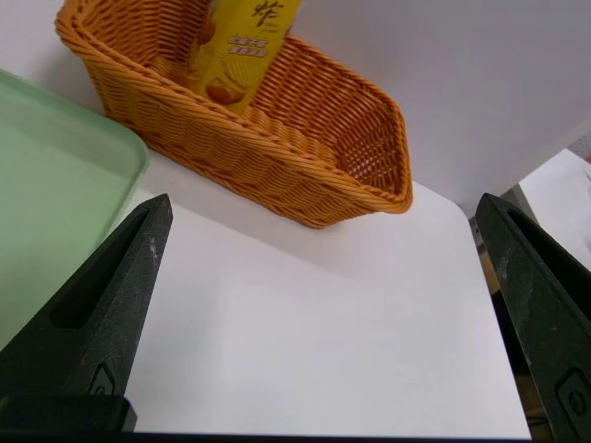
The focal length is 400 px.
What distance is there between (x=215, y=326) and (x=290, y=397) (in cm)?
7.0

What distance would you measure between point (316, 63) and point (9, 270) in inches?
13.07

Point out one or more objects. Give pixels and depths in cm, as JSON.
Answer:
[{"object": "box", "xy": [242, 49], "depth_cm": 31.1}, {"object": "orange basket", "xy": [260, 154], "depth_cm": 30.0}]

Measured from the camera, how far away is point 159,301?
26.4 cm

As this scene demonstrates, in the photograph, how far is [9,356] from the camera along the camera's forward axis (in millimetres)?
64

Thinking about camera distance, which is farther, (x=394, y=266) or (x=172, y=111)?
(x=394, y=266)

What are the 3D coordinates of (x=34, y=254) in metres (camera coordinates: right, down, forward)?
(-0.160, 0.020, 0.239)

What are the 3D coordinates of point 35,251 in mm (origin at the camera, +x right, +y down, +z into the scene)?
(-160, 18, 241)

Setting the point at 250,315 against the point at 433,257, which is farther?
the point at 433,257

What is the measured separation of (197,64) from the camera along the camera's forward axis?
1.059ft

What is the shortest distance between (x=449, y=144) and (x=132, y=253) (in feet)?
1.573

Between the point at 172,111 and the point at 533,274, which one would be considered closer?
the point at 533,274

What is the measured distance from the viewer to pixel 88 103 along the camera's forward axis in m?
0.339

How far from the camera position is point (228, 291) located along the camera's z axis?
0.295 metres

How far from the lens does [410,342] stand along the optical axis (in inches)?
14.06

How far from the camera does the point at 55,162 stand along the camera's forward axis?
0.934ft

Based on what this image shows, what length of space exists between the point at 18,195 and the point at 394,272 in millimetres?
326

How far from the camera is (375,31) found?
1.354ft
